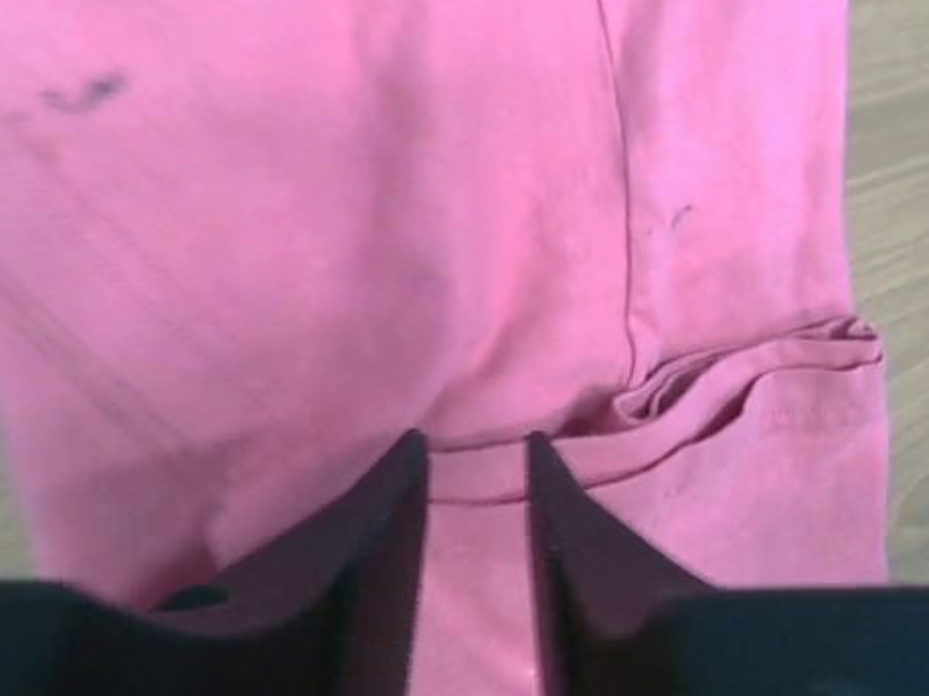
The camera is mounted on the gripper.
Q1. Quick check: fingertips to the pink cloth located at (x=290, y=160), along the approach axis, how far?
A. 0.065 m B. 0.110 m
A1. A. 0.065 m

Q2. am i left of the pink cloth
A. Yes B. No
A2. B. No

